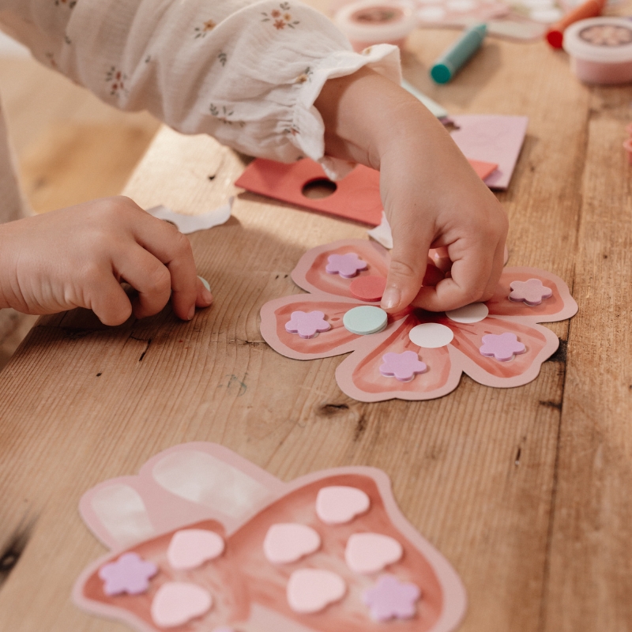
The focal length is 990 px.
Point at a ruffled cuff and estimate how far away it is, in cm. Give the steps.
Pixel: (314, 87)
Opposite edges: (303, 153), (378, 44)
Apparent span = sqrt((378 - 303)^2 + (153 - 44)^2) = 132 px
Physical span: about 6.8 cm
Depth = focal length * physical span / apparent span = 990 * 6.8 / 132 = 51.0 cm
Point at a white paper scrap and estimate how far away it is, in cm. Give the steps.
Pixel: (193, 220)
Opposite edges: (149, 214), (230, 216)
Apparent span = sqrt((230 - 149)^2 + (216 - 214)^2) = 81 px
Physical span: about 4.3 cm
Depth = focal length * physical span / apparent span = 990 * 4.3 / 81 = 52.6 cm
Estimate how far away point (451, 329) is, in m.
0.456
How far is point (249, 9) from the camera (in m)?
0.519
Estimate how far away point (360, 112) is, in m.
0.495
